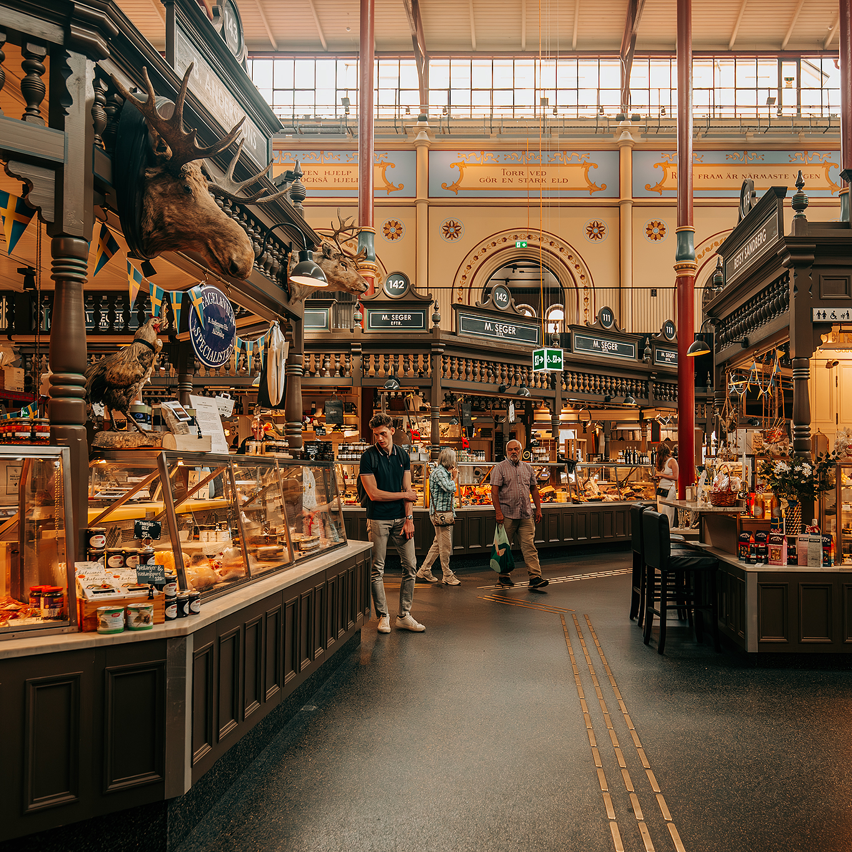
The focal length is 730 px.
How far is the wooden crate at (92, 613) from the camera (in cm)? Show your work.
Edges: (78, 616), (164, 610)
Real size ≈ 31.7 cm
Size in the image = √((164 - 78)² + (616 - 610)²) = 86 px
Distance = focal length · real size / size in the image = 730 · 31.7 / 86 = 269.1 cm
